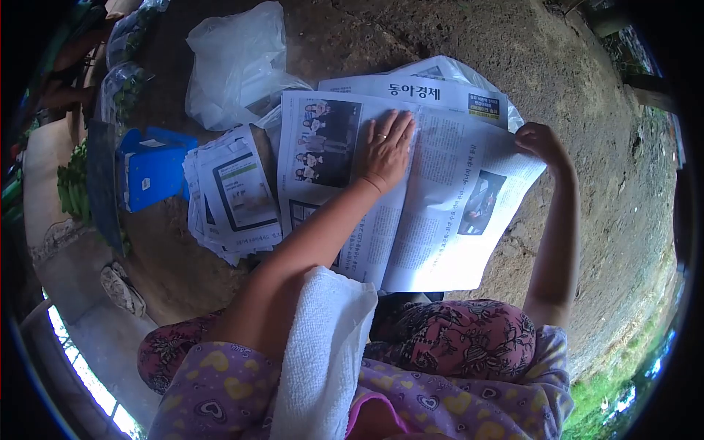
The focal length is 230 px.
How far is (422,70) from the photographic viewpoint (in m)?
0.34

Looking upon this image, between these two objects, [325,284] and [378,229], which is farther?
[378,229]

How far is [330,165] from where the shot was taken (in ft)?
1.39

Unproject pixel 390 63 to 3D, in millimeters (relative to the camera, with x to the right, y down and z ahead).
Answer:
(87, -331, 384)

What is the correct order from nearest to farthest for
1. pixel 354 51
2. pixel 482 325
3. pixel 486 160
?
pixel 482 325 < pixel 486 160 < pixel 354 51

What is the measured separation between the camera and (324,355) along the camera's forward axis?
0.531 ft

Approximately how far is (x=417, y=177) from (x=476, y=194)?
121 millimetres

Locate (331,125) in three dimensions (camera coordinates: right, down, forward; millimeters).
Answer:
(-33, -183, 404)

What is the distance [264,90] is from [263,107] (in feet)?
0.13

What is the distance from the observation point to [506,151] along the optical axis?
0.32 m

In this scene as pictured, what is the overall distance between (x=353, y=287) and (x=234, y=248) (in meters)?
0.42

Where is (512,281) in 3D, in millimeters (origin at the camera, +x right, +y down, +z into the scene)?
(469, 171, 502)

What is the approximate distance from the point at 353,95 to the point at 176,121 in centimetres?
56.3

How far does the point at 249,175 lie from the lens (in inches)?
19.17

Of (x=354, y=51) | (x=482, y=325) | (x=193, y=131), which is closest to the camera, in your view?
(x=482, y=325)

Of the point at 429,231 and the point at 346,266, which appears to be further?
the point at 346,266

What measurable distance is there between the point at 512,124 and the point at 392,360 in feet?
1.64

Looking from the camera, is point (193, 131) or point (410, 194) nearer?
point (410, 194)

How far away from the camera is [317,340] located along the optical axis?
0.556ft

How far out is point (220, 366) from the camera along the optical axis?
0.435 ft

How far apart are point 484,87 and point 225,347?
57.4 centimetres

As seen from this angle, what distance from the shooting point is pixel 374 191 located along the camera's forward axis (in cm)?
37.2

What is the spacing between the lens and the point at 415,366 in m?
0.21
